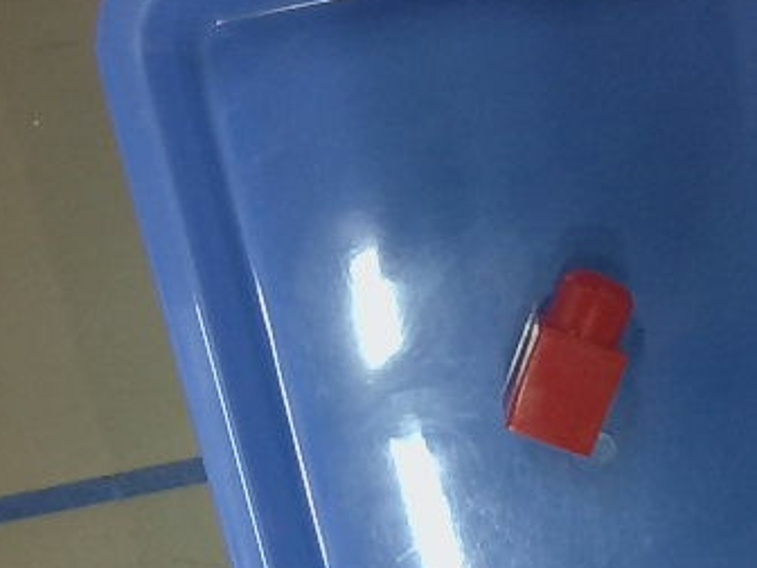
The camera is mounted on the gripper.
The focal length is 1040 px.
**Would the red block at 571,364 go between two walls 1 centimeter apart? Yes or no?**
no

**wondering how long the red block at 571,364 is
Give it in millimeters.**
58

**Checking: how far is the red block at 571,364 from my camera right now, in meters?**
0.341

